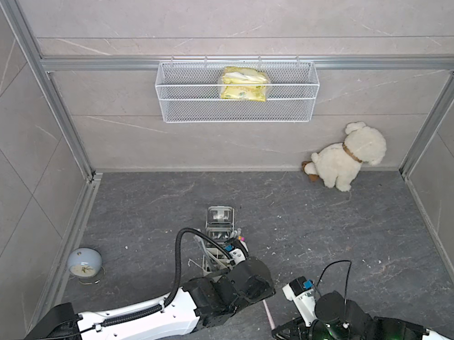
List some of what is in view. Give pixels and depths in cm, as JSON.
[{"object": "yellow wipes packet", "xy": [239, 83], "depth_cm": 89.5}, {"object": "white wire mesh basket", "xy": [206, 91], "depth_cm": 91.8}, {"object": "white plush dog toy", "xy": [337, 165], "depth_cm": 111.6}]
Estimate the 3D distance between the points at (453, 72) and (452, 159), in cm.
25.7
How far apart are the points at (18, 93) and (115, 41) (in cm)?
29.0
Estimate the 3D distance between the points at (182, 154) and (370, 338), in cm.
87.6
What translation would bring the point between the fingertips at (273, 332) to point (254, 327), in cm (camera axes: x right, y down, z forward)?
-2.9, 4.4, 14.6
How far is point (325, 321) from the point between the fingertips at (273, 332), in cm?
20.3
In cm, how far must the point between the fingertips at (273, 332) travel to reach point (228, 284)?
21.1
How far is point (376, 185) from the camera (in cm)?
119.5
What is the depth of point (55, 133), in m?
1.059
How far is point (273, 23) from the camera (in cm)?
86.1
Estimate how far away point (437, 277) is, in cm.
96.9
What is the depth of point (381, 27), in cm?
87.6
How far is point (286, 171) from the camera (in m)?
1.253
